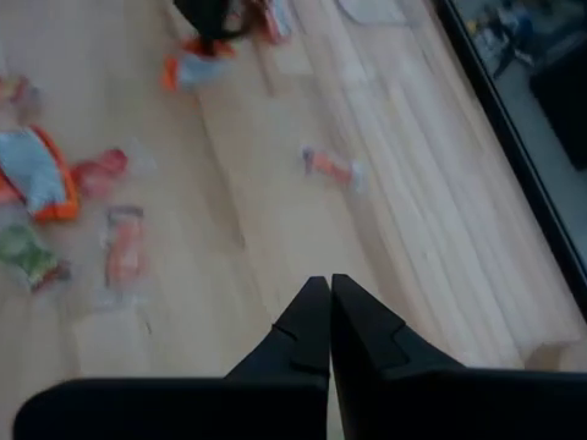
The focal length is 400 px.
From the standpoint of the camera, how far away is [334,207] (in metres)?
0.376

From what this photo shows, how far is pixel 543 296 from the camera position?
46.2 cm

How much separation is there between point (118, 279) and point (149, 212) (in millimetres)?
56

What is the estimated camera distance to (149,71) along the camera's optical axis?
13.35 inches

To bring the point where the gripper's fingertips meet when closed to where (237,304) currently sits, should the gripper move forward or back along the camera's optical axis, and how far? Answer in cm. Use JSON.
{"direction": "forward", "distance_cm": 19.6}

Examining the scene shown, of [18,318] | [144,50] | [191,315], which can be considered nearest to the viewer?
[18,318]

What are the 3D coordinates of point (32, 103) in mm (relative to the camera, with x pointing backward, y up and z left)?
(-288, 87, 194)

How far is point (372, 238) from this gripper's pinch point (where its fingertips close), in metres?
0.282

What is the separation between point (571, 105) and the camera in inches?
85.32

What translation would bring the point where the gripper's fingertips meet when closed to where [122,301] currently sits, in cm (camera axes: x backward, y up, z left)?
(-16.1, -3.7, 12.5)

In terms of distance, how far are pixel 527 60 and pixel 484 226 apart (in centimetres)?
241.7

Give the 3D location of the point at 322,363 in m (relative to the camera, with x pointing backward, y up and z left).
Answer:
(-0.062, -0.022, -0.004)

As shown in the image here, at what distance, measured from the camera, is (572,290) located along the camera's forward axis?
48.5 cm

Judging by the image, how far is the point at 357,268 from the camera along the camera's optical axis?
36.5cm

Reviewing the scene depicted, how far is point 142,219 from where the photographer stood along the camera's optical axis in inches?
11.61

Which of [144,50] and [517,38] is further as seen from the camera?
[517,38]

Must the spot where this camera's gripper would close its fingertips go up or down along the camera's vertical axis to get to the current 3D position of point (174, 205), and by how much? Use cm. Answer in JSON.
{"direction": "up", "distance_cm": 3.0}

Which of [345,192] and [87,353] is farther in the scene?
[345,192]

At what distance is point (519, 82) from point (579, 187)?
663mm

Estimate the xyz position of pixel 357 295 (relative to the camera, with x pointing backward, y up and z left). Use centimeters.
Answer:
(-9.1, -1.7, -1.5)

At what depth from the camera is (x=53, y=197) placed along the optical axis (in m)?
0.257

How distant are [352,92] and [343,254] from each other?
18.9 centimetres

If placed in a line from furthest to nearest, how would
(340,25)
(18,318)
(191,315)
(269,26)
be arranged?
(340,25) > (269,26) > (191,315) > (18,318)

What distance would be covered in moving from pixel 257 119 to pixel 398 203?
0.166m

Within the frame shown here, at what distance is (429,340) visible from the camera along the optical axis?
0.372 m

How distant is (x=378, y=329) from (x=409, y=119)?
43.2 centimetres
